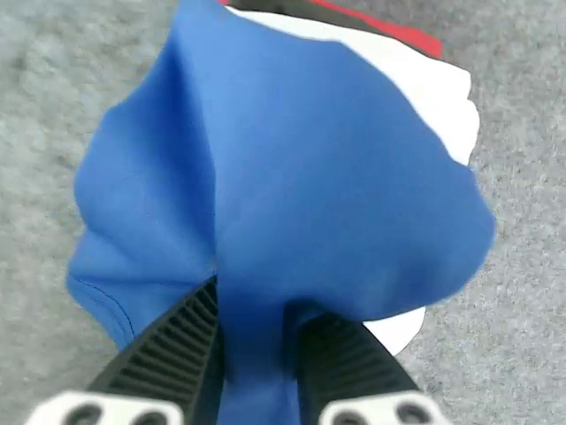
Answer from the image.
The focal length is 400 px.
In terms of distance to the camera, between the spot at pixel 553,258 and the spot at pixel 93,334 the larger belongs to the spot at pixel 553,258.
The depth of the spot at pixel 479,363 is 31 cm.
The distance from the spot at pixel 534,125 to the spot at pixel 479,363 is 18 cm.
